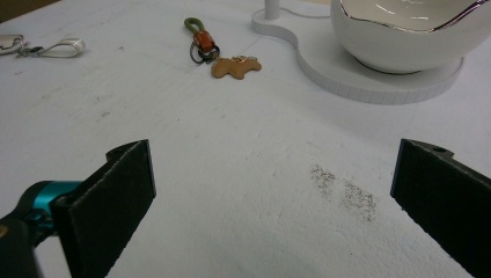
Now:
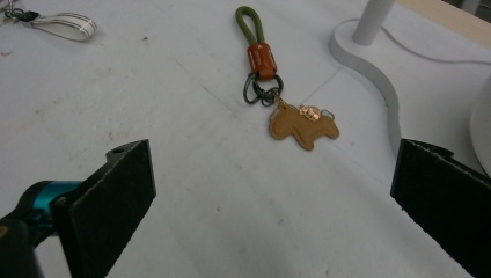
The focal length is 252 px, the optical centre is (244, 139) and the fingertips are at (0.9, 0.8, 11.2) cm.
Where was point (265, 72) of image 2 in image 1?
[206, 45]
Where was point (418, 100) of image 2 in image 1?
[312, 38]
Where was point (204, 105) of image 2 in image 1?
[165, 71]
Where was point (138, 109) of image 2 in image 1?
[118, 82]
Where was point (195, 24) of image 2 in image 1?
[156, 34]
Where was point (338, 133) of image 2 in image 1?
[261, 66]
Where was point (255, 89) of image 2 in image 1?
[200, 54]
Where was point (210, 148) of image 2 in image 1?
[171, 91]
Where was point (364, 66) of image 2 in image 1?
[276, 30]
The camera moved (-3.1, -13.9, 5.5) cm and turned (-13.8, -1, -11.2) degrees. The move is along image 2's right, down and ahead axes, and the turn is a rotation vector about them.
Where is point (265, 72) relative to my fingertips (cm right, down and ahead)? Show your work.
Match in image 1: (206, 45)
Lens distortion: small
With the camera's turn undone = (206, 45) rotated by (13.8, 1, 11.2) degrees = (234, -38)
Disparity in y = -38 - 72 = -110 px
Pixels from centre = -38 - 139 = -177 px
Depth = (focal length * move down - pixels from centre * move ahead) / disparity = (252 * (-13.9) - (-177) * 5.5) / (-110) = (-3502.8 - (-973.5)) / (-110) = -2529.3 / (-110) = 23.0 cm
Right of the camera = (x - centre x) * depth / focal length = (265 - 244) * 23.0 / 252 = 1.9 cm
Down from the camera = (y - centre y) * depth / focal length = (72 - 139) * 23.0 / 252 = -6.1 cm
From the fingertips = (right, down, depth) - fingertips = (1.9, -6.1, 23.0) - (0.9, 0.8, 11.2) = (1.0, -6.9, 11.8) cm
If I closed now, would that point be between the fingertips? no
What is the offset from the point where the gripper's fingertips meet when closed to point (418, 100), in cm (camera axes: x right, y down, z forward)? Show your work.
Match in image 1: (312, 38)
Lens distortion: small
With the camera's turn undone = (312, 38) rotated by (13.8, 1, 11.2) degrees = (354, -23)
Disparity in y = -23 - 100 = -123 px
Pixels from centre = -23 - 139 = -162 px
Depth = (focal length * move down - pixels from centre * move ahead) / disparity = (252 * (-13.9) - (-162) * 5.5) / (-123) = (-3502.8 - (-891)) / (-123) = -2611.8 / (-123) = 21.2 cm
Right of the camera: about 14.8 cm
Down from the camera: about -3.3 cm
From the fingertips = (right, down, depth) - fingertips = (14.8, -3.3, 21.2) - (0.9, 0.8, 11.2) = (13.9, -4.1, 10.0) cm
If I closed now, would that point be between the fingertips? no
